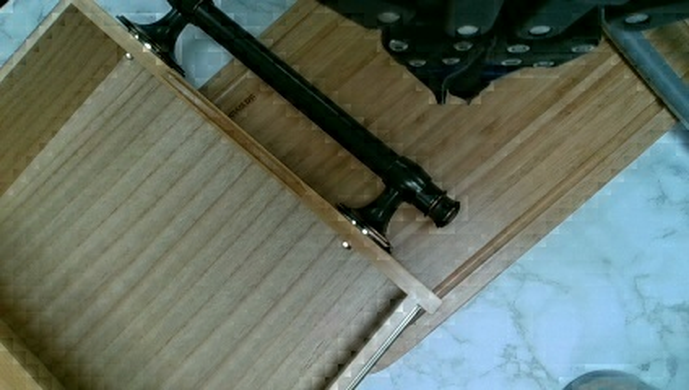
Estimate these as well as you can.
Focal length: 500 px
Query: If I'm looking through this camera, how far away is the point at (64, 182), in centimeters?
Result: The depth is 45.0 cm.
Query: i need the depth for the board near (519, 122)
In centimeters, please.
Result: I'd say 41.8 cm.
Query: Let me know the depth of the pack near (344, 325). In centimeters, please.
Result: I can't tell, because I don't see any pack.
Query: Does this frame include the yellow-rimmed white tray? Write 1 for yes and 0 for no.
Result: 0
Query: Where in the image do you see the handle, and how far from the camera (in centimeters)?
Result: (325, 114), 37.3 cm
